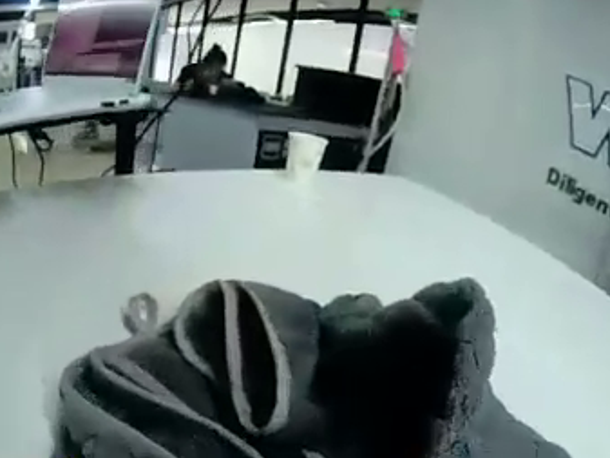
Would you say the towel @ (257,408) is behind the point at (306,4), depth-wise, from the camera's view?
no
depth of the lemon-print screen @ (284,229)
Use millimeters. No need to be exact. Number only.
not in the image
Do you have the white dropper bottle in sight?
no
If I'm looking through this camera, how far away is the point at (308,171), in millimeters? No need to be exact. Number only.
691
